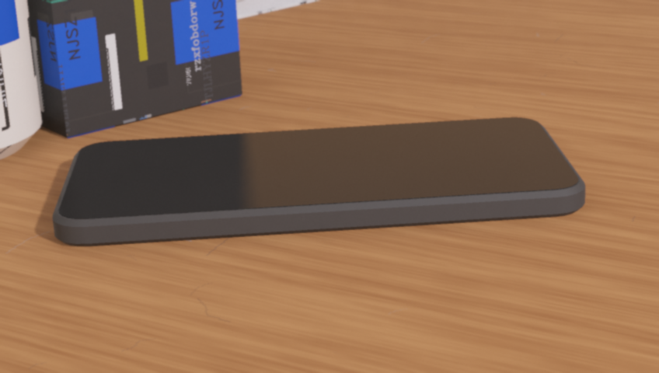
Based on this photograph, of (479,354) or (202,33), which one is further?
(202,33)

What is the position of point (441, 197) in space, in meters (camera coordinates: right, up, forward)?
(0.031, -0.003, 0.369)

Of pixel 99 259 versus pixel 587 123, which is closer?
pixel 99 259

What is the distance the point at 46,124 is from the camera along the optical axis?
471 mm

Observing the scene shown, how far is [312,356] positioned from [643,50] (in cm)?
28.9

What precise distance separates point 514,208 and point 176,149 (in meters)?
0.11

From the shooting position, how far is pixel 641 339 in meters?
0.30

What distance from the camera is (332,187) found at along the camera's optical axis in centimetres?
37.9

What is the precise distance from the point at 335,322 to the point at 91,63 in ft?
0.59

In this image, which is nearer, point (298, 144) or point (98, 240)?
point (98, 240)

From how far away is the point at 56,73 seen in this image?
1.489ft

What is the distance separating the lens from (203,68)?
0.49 meters

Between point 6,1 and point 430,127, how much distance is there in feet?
0.47

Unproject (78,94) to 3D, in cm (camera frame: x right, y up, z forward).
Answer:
(-8.7, 3.2, 45.8)

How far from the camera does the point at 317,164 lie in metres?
0.40

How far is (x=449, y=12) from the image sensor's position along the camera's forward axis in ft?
2.03

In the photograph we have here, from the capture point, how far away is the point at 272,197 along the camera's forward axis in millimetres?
374
